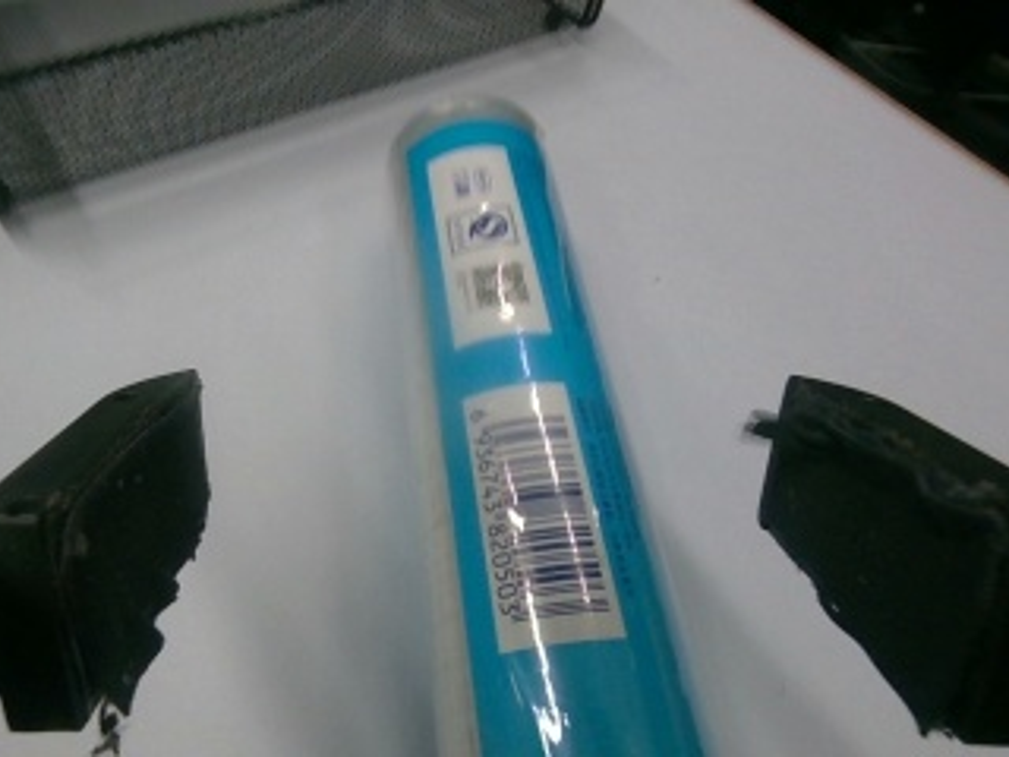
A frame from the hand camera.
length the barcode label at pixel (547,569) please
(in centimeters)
5.9 cm
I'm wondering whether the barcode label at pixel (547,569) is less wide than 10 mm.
No
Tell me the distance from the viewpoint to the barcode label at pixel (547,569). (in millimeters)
145 mm
